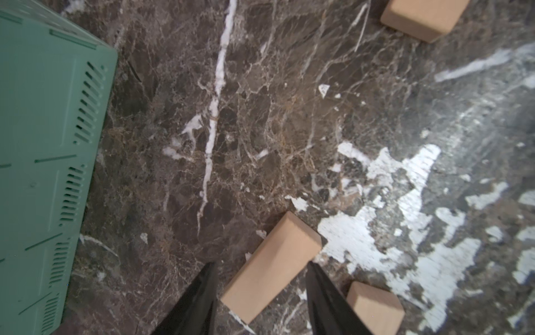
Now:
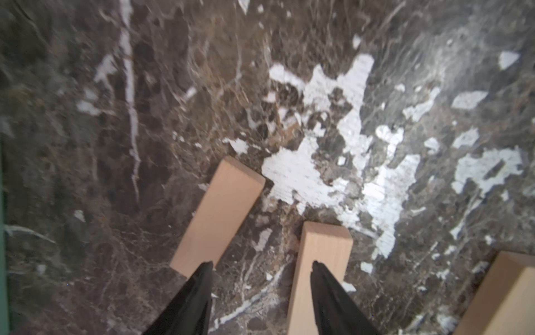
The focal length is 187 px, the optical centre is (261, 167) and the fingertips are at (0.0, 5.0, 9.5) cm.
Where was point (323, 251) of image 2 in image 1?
[372, 317]
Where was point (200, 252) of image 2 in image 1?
[252, 294]
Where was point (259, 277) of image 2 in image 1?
[299, 323]
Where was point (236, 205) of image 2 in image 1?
[293, 259]
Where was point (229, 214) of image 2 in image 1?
[285, 265]
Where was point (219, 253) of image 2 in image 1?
[269, 298]
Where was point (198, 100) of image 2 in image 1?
[268, 160]
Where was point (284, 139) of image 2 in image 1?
[343, 204]
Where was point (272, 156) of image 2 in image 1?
[330, 217]
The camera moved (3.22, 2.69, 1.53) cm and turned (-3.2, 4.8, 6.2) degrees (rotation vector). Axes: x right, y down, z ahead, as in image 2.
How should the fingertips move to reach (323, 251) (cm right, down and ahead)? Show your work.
In image 1: (372, 317)
Lens distortion: small
With the camera's turn undone = (372, 317) rotated by (3.2, -4.8, -6.2) degrees = (361, 284)
Shift in x = 361 - 323 = 38 px
Pixels from centre = 361 - 261 = 100 px
Depth = (focal length × move right - pixels from centre × move ahead) / shift = (187 × 3.22 - 100 × 1.53) / 38 = (602.14 - 153) / 38 = 449.14 / 38 = 11.8 cm
Right of the camera ≈ 3.9 cm
Down from the camera ≈ 5.0 cm
From the fingertips = (right, down, depth) - fingertips = (3.9, 5.0, 11.8) - (0.0, 5.0, 9.5) = (3.9, 0.0, 2.3) cm
If I closed now, would that point be between the fingertips? no
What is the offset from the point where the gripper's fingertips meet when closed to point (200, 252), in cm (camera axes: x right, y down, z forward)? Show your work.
In image 1: (252, 294)
Lens distortion: small
With the camera's turn undone = (252, 294) rotated by (3.2, -4.8, -6.2) degrees = (250, 281)
Shift in x = 250 - 200 = 50 px
Pixels from centre = 250 - 261 = -11 px
Depth = (focal length × move right - pixels from centre × move ahead) / shift = (187 × 3.22 - (-11) × 1.53) / 50 = (602.14 - (-16.83)) / 50 = 618.97 / 50 = 12.4 cm
Right of the camera ≈ -4.0 cm
Down from the camera ≈ 5.3 cm
From the fingertips = (right, down, depth) - fingertips = (-4.0, 5.3, 12.4) - (0.0, 5.0, 9.5) = (-4.0, 0.3, 2.9) cm
If I closed now, would that point be between the fingertips? no
